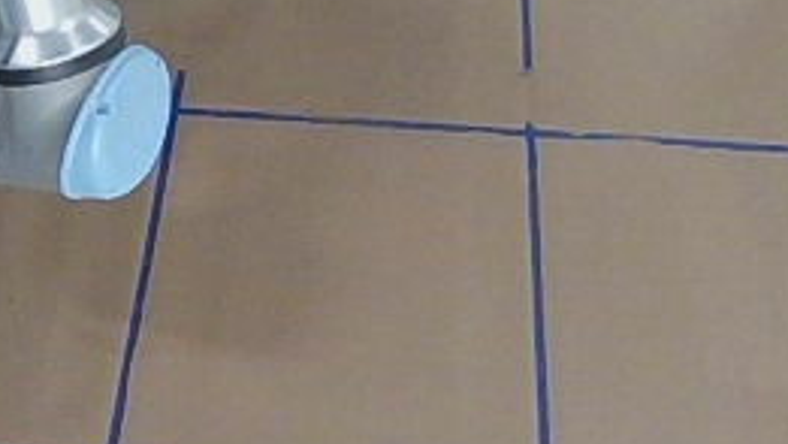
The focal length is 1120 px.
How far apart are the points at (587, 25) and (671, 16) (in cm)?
10.6
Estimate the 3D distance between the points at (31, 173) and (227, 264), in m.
0.36
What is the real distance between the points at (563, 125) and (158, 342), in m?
0.51
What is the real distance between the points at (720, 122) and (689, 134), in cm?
4.3
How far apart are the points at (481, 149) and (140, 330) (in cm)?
41.8
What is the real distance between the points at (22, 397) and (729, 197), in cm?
75.4
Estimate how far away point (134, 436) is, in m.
1.04
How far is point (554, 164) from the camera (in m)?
1.22
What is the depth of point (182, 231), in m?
1.17
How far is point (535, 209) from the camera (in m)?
1.19
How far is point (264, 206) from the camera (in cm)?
118.5
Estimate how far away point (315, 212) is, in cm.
118.3
